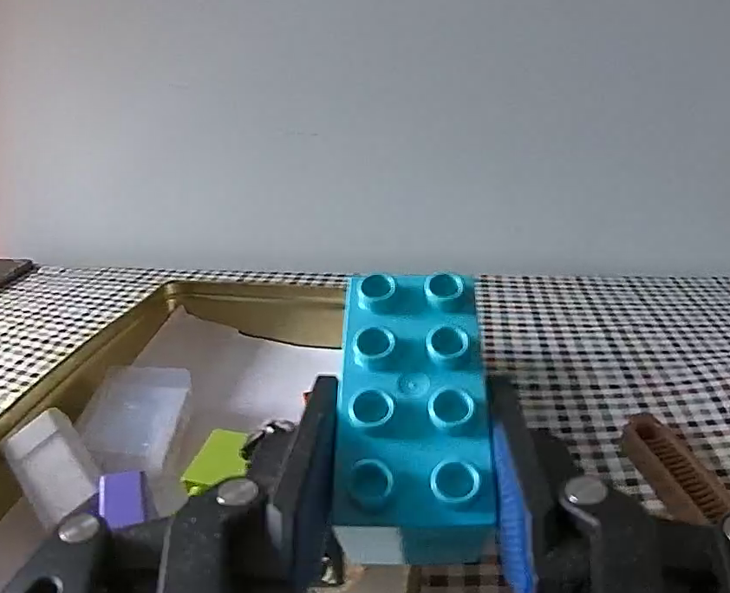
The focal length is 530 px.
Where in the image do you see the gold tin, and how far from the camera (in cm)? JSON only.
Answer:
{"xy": [123, 333], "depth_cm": 30.6}

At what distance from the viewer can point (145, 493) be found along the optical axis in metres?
0.178

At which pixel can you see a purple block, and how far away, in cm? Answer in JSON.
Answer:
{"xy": [125, 498], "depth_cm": 17.1}

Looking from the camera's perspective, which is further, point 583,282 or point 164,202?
point 164,202

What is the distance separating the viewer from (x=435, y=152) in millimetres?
479

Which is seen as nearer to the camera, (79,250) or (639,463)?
(639,463)

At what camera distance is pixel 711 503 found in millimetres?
189

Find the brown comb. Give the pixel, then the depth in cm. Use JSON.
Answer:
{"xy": [678, 467], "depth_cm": 21.8}

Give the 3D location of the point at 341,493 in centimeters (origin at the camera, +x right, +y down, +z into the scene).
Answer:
(-0.5, 3.7, 9.4)

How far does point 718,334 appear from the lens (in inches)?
14.42

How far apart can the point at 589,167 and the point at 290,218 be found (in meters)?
0.297

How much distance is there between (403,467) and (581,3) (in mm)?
478

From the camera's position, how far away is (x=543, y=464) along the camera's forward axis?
0.085 metres

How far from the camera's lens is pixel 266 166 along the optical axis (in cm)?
50.1

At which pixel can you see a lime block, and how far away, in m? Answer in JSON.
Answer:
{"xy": [214, 459], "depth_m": 0.207}

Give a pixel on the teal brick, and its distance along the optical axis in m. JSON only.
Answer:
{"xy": [411, 411], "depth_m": 0.103}

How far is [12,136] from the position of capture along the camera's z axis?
516mm

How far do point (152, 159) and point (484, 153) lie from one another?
338 mm

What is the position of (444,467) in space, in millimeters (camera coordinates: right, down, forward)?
(14, 32, 93)

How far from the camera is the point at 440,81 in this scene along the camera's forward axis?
1.489 feet

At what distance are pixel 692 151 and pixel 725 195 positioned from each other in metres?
0.066

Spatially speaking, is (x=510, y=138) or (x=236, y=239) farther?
(x=236, y=239)
